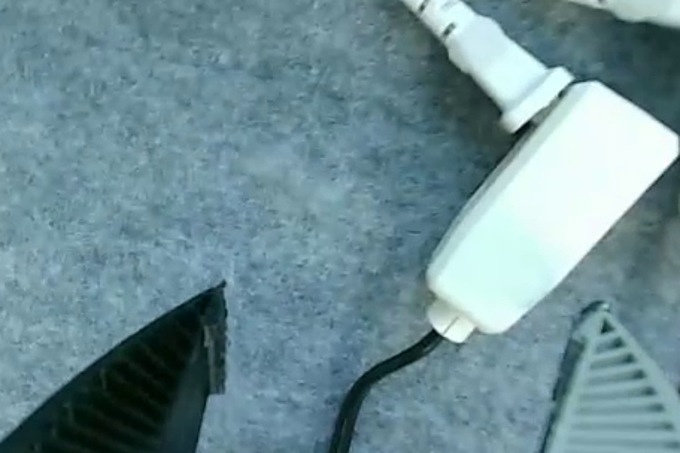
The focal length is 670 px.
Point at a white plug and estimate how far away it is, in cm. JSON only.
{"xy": [571, 179], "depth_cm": 13.2}
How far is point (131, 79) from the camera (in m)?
0.18
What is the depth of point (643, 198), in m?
0.16
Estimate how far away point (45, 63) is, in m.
0.19
